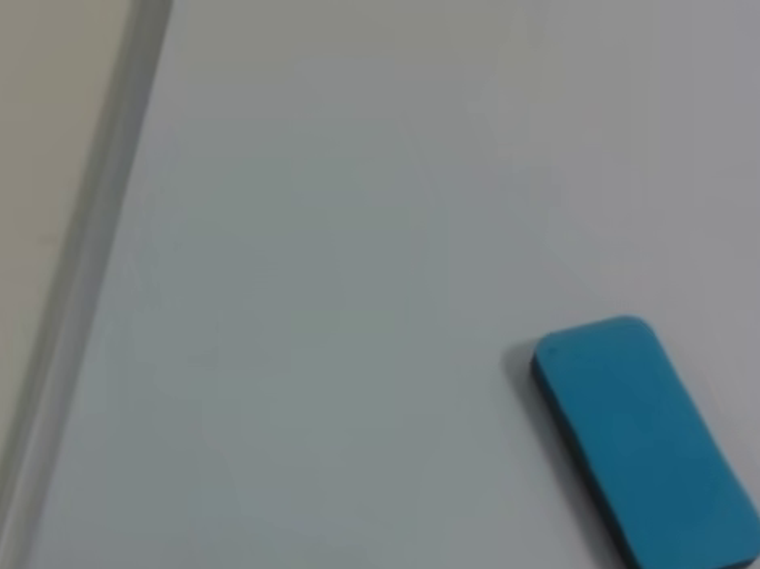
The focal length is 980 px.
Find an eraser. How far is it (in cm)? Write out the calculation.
Pixel: (684, 524)
Edges: (586, 481), (703, 422)
Span in the image = sqrt((703 - 586)^2 + (481 - 422)^2) = 131 px
Actual span: about 5.2 cm
Distance = focal length * actual span / span in the image = 980 * 5.2 / 131 = 38.9 cm
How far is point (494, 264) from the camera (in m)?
0.459
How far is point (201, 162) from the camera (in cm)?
50.1
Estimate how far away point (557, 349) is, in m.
0.415
